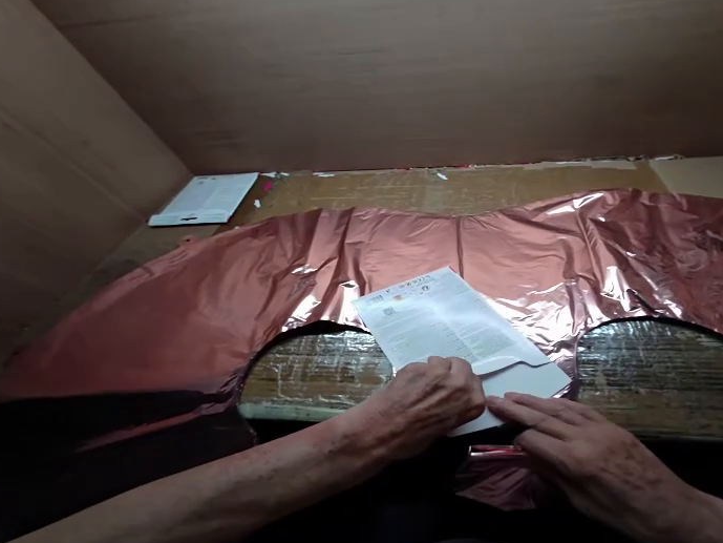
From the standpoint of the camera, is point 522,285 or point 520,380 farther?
point 522,285

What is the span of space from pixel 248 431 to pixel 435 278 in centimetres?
28.9

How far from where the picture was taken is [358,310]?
0.395 metres

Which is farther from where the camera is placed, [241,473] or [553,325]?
[553,325]

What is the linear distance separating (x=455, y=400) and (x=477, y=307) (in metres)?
0.172

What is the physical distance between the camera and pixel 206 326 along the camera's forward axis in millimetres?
443

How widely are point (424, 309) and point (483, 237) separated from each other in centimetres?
17.2

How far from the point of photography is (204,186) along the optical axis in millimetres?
755

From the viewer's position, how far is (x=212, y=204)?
681mm

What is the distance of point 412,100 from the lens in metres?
0.570

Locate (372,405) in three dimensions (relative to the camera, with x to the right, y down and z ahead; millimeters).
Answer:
(8, 122, 220)

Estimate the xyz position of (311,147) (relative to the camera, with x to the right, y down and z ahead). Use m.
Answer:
(-0.080, -0.294, 0.670)

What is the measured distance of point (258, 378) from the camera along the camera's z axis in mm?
373

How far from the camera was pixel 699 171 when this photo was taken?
458 mm

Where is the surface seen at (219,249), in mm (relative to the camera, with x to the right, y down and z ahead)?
(-208, -41, 570)

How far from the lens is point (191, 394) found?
36.9cm

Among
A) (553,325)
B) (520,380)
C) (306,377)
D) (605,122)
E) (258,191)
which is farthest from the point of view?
(258,191)

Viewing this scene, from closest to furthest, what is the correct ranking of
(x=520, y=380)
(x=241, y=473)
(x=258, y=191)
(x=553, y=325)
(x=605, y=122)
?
(x=241, y=473) < (x=520, y=380) < (x=553, y=325) < (x=605, y=122) < (x=258, y=191)

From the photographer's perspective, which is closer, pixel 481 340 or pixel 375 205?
pixel 481 340

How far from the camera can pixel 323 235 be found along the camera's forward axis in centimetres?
52.8

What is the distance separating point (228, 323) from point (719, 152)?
0.846 m

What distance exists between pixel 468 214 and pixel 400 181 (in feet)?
0.605

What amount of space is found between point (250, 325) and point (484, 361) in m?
0.279
